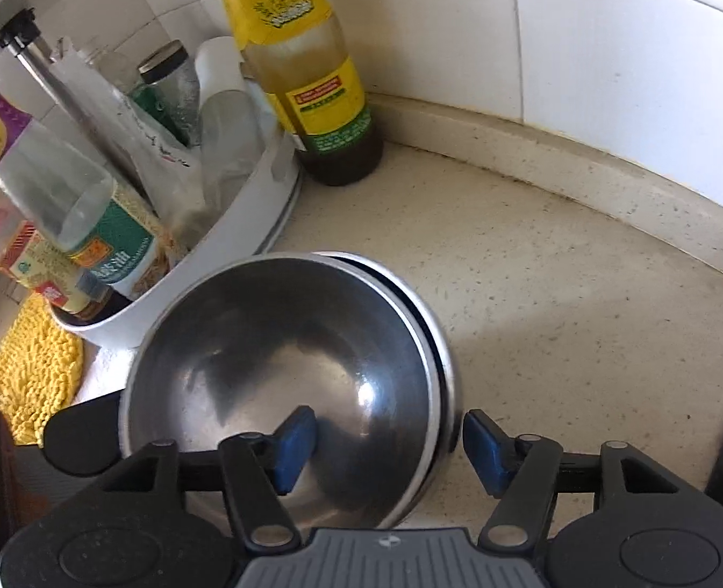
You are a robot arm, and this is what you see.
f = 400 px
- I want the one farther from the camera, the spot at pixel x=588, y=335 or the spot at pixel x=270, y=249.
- Farther: the spot at pixel x=270, y=249
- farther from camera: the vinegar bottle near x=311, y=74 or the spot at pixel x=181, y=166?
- The spot at pixel x=181, y=166 is further.
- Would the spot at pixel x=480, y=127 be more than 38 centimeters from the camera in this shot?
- Nope
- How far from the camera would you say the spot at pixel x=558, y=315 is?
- 21.3 centimeters, roughly.
